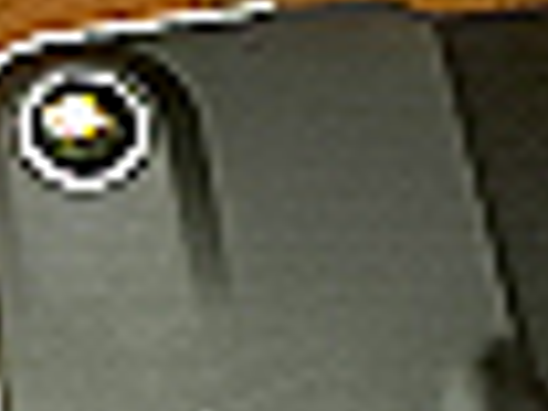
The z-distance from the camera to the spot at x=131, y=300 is 43.4cm.
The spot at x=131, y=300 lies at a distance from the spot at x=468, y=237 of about 15.8cm.
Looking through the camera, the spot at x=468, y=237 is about 45.8cm away.
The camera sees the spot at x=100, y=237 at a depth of 44.1cm.
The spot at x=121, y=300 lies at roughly 43.3cm from the camera.
